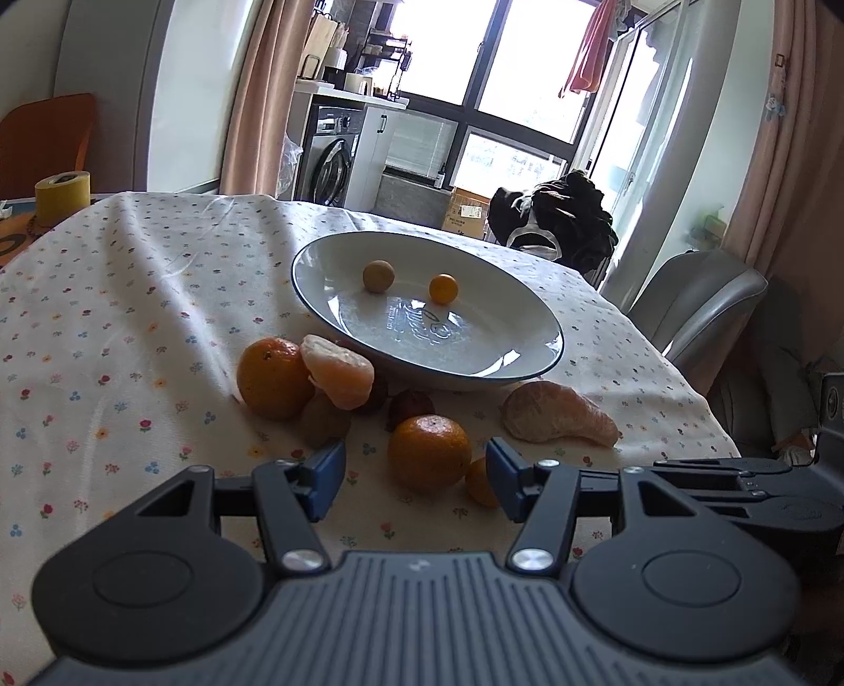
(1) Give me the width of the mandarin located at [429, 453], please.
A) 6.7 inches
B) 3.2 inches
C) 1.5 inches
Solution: C
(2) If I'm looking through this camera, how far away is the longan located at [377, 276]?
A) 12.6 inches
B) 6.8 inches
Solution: A
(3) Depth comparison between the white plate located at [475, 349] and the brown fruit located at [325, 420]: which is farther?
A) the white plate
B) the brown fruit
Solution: A
